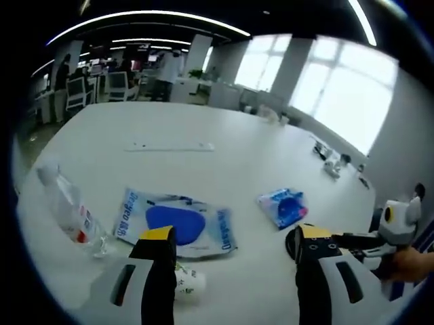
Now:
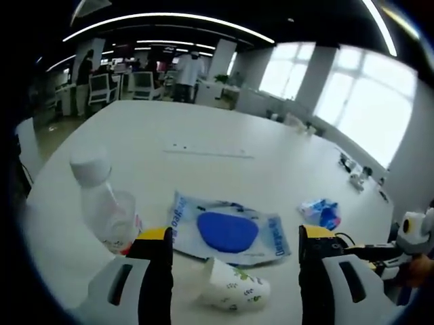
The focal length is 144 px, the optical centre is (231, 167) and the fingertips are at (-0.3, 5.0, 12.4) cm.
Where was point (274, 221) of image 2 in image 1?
[223, 213]
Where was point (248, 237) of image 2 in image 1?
[194, 230]
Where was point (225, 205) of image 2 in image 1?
[174, 199]
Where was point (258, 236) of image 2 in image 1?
[205, 229]
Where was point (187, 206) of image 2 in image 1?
[137, 201]
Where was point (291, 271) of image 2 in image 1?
[238, 266]
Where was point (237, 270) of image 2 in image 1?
[177, 262]
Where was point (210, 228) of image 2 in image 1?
[158, 221]
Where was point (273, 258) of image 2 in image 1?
[219, 252]
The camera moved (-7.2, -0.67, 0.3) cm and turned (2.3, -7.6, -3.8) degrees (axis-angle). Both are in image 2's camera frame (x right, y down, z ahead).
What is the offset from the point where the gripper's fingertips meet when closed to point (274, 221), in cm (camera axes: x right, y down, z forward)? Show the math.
Match in image 1: (223, 213)
Lens distortion: too large to triangulate
Depth by eye ≈ 26.7 cm
Right of the camera ≈ 8.7 cm
Down from the camera ≈ 10.9 cm
Offset = (right, down, depth) - fingertips = (8.7, 10.9, 26.7) - (-0.3, 5.0, 12.4) = (9.0, 5.9, 14.3) cm
Between the fingers? no
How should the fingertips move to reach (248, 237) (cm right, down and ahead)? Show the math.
Match in image 1: (194, 230)
Lens distortion: too large to triangulate
Depth by eye ≈ 23.0 cm
Right of the camera ≈ 3.0 cm
Down from the camera ≈ 12.3 cm
Offset = (right, down, depth) - fingertips = (3.0, 12.3, 23.0) - (-0.3, 5.0, 12.4) = (3.3, 7.3, 10.6) cm
Between the fingers? no
